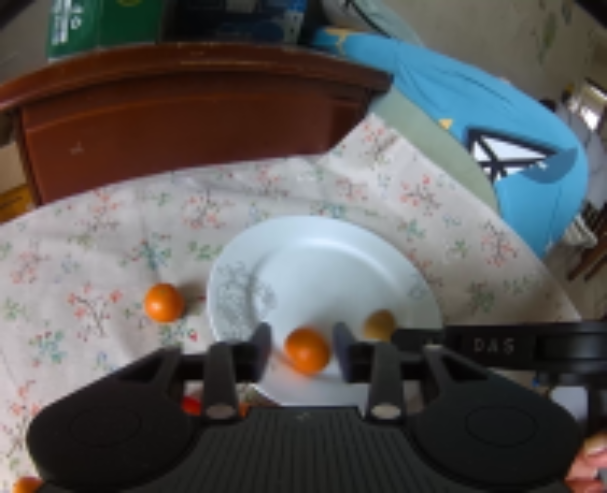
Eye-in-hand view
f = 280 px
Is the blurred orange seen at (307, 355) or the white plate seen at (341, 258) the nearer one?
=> The blurred orange.
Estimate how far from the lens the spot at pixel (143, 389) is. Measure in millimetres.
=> Roughly 64 millimeters.
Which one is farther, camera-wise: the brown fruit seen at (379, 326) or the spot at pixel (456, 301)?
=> The spot at pixel (456, 301).
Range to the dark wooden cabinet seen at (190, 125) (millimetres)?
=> Roughly 265 millimeters.
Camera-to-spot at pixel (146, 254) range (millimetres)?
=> Roughly 229 millimeters.
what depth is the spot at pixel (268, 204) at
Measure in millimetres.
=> Roughly 302 millimeters.
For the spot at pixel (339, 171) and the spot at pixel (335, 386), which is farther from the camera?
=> The spot at pixel (339, 171).
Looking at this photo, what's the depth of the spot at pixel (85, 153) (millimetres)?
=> Roughly 213 millimeters.
